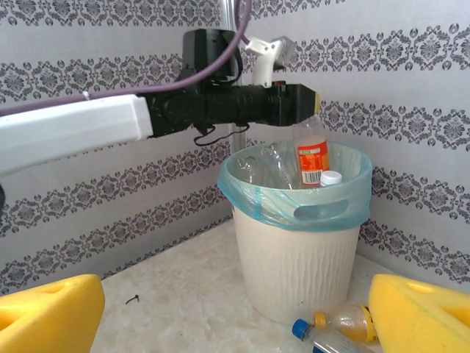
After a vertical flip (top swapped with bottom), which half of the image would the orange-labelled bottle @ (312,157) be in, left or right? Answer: right
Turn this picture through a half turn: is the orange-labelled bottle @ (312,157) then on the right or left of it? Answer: left
